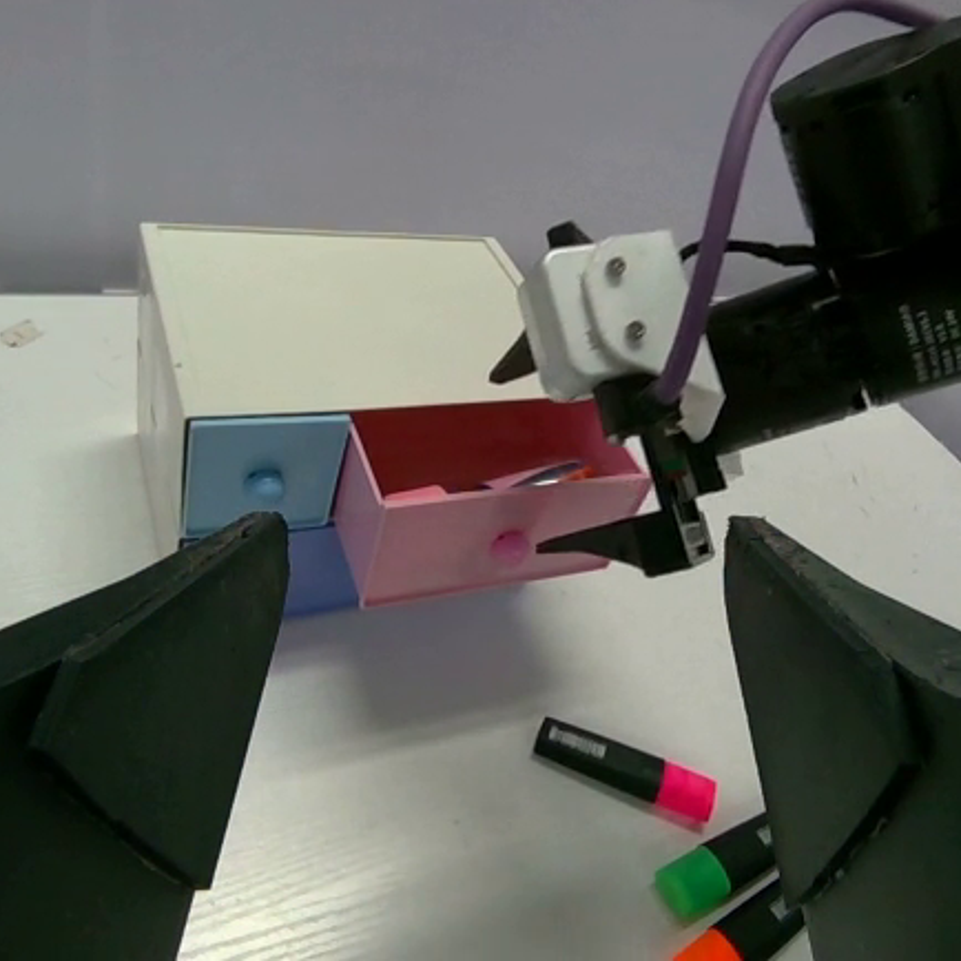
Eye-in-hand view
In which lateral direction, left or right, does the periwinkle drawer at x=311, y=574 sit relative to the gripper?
From the hand's current position, the periwinkle drawer at x=311, y=574 is to the left.
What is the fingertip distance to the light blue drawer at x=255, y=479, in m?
The straight-line distance between the gripper tips and the light blue drawer at x=255, y=479 is 0.302m.
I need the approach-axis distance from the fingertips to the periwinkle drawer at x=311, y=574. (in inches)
Measured along the approach axis, the fingertips are short of the periwinkle drawer at x=311, y=574 by 6.7in.
